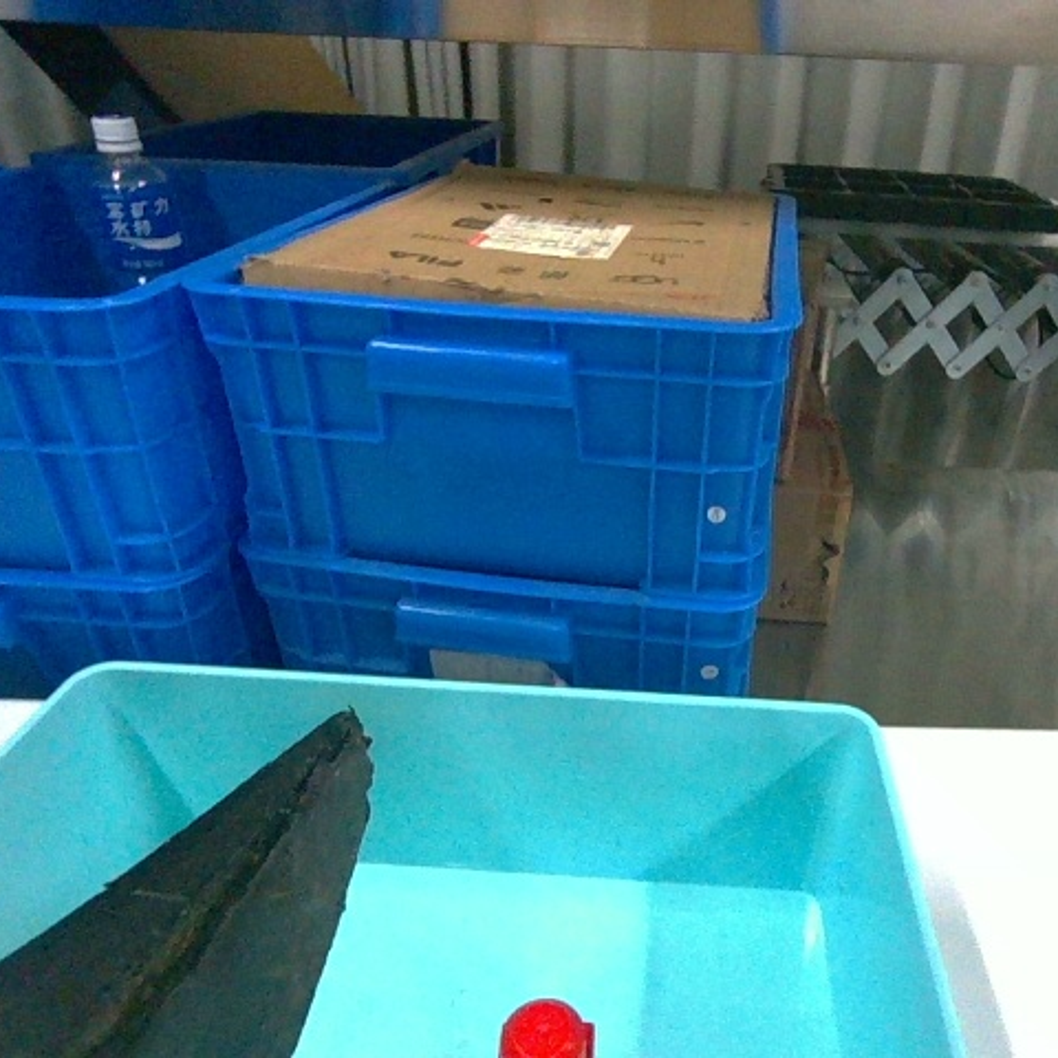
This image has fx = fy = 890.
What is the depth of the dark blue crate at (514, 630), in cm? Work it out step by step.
Physical size ≈ 29.8 cm
Edge pixels: (270, 606), (751, 654)
Size in pixels = sqrt((751 - 270)^2 + (654 - 606)^2) = 483 px
Distance = focal length * physical size / size in pixels = 890 * 29.8 / 483 = 54.9 cm
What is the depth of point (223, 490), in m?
0.521
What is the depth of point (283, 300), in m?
0.441
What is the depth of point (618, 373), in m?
0.439
